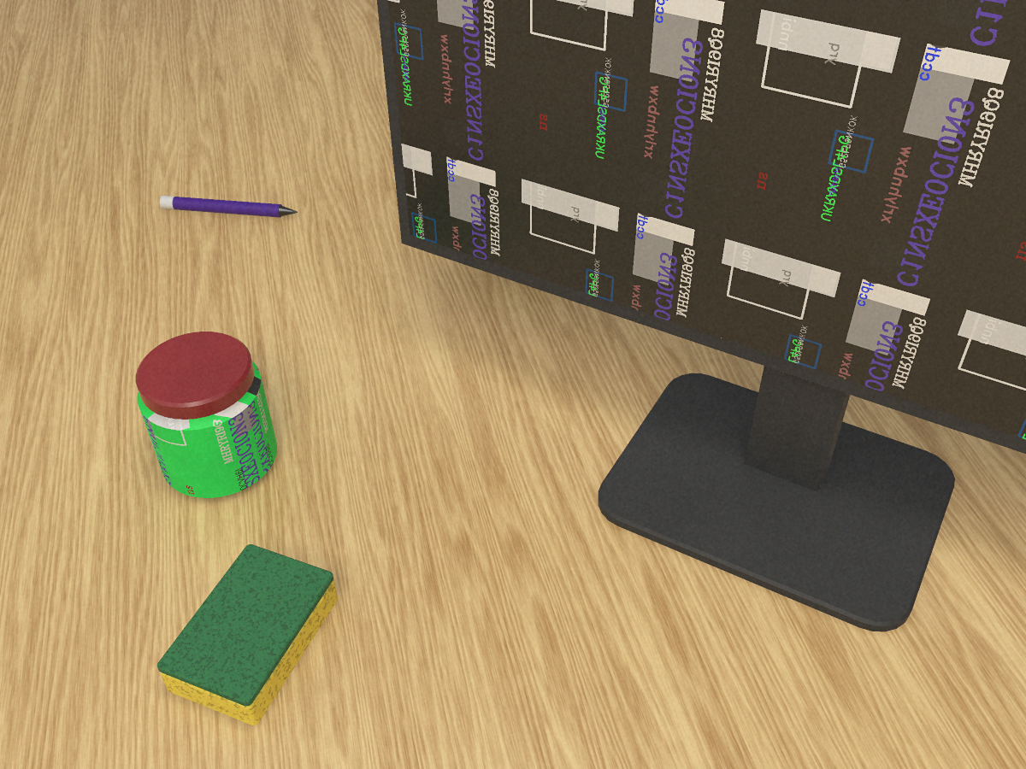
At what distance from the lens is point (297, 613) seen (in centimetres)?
63.6

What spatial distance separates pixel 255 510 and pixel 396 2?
358 mm

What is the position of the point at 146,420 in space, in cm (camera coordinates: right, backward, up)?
(-24.9, -70.1, -2.5)

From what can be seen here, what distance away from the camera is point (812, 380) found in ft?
2.159

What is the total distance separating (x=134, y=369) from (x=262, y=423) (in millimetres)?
181

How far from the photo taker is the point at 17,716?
0.618 m

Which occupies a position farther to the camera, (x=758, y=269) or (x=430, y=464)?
(x=430, y=464)

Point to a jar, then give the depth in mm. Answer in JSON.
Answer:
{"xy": [206, 413], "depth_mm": 687}

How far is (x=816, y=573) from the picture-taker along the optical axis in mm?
676

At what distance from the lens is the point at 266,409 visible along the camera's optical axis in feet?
2.417

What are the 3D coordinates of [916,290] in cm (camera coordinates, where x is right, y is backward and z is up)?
(22.7, -58.1, 5.3)

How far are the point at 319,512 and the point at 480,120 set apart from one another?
0.964ft

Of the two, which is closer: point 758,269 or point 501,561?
point 758,269

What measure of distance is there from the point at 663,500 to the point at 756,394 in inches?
5.34

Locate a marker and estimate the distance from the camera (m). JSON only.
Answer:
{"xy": [224, 206], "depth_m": 1.004}

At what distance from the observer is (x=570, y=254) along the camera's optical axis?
2.283ft

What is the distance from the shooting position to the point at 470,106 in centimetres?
66.2

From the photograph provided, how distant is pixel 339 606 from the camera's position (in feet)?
2.210

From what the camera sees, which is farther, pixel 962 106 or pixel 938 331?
pixel 938 331
